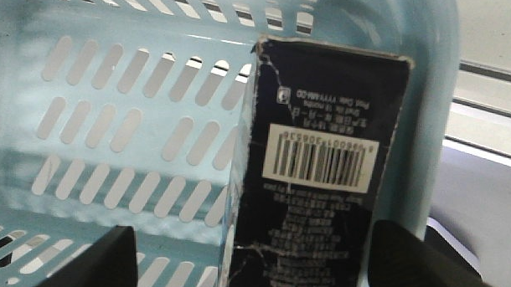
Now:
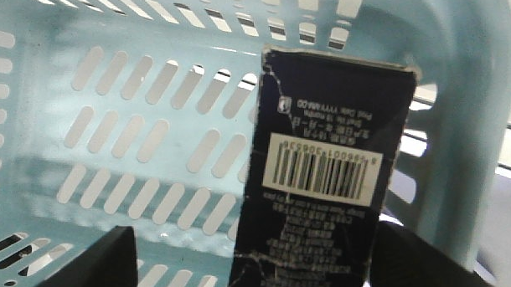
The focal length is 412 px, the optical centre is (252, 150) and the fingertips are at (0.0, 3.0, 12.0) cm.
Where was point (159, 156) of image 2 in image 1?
[133, 145]
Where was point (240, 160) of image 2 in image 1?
[214, 146]
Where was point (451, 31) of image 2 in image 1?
[401, 13]
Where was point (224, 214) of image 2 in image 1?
[200, 201]
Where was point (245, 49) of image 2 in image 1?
[216, 36]
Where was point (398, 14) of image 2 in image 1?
out of view
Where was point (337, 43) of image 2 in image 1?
[304, 28]
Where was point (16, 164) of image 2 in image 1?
out of view
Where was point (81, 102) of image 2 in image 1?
[52, 93]
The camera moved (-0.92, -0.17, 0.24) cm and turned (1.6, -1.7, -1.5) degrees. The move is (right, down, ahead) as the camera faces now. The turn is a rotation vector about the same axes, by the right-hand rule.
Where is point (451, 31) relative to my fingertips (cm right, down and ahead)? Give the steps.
In image 1: (401, 13)
Lens distortion: small
Corrected for the turn = (401, 13) rotated by (-1.6, 1.7, 1.5) degrees = (417, 28)
Disparity in x = 417 - 451 = -34 px
Pixels from centre = 417 - 252 = 165 px
Depth = (focal length · move right - pixels from centre · move ahead) / disparity = (412 · (-0.92) - 165 · 0.24) / (-34) = (-379.04 - 39.6) / (-34) = -418.64 / (-34) = 12.3 cm
Right of the camera = (x - centre x) · depth / focal length = (451 - 252) · 12.3 / 412 = 5.9 cm
Down from the camera = (y - centre y) · depth / focal length = (31 - 150) · 12.3 / 412 = -3.6 cm
Offset = (right, down, depth) - fingertips = (5.9, -3.6, 12.3) - (0.0, 3.0, 12.0) = (5.9, -6.6, 0.3) cm
Between the fingers? no
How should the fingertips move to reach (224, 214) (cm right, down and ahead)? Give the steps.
In image 1: (200, 201)
Lens distortion: small
Corrected for the turn = (200, 201) rotated by (-1.6, 1.7, 1.5) degrees = (211, 211)
Disparity in x = 211 - 224 = -13 px
Pixels from centre = 211 - 252 = -41 px
Depth = (focal length · move right - pixels from centre · move ahead) / disparity = (412 · (-0.92) - (-41) · 0.24) / (-13) = (-379.04 - (-9.84)) / (-13) = -369.2 / (-13) = 28.4 cm
Right of the camera = (x - centre x) · depth / focal length = (224 - 252) · 28.4 / 412 = -1.9 cm
Down from the camera = (y - centre y) · depth / focal length = (214 - 150) · 28.4 / 412 = 4.4 cm
Offset = (right, down, depth) - fingertips = (-1.9, 4.4, 28.4) - (0.0, 3.0, 12.0) = (-1.9, 1.4, 16.4) cm
Between the fingers? no
